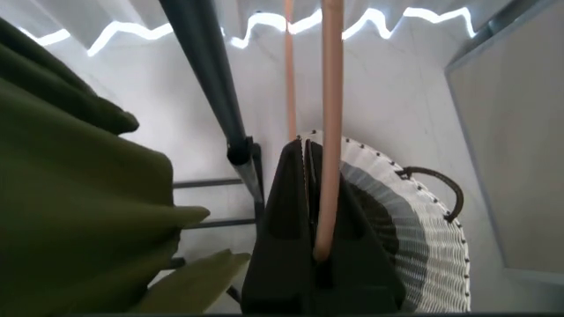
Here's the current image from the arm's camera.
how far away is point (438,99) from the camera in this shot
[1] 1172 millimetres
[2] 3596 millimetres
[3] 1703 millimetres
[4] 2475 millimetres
[1] 1172 millimetres
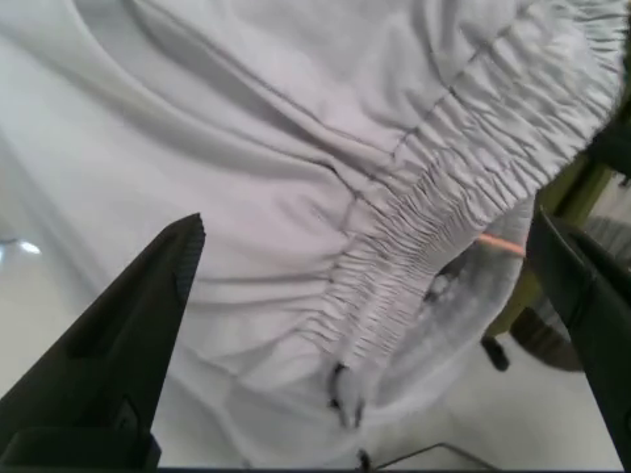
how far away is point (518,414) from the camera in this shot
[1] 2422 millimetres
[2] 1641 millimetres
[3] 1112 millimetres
[3] 1112 millimetres
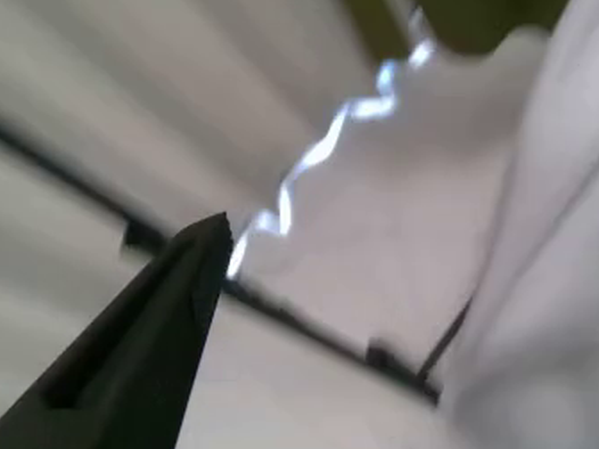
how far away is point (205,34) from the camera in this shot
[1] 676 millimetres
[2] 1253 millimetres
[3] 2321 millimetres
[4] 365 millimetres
[2] 1253 millimetres
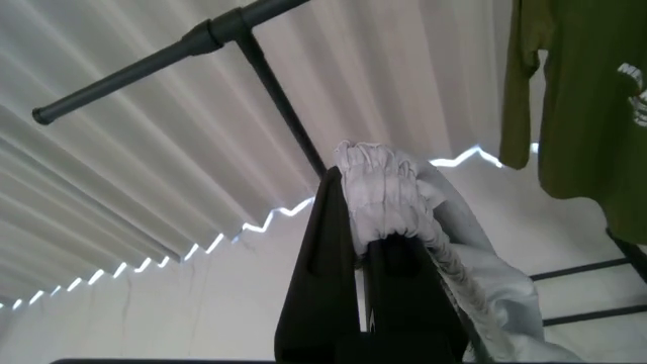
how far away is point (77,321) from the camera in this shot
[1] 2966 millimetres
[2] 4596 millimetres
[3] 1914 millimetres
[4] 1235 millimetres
[3] 1914 millimetres
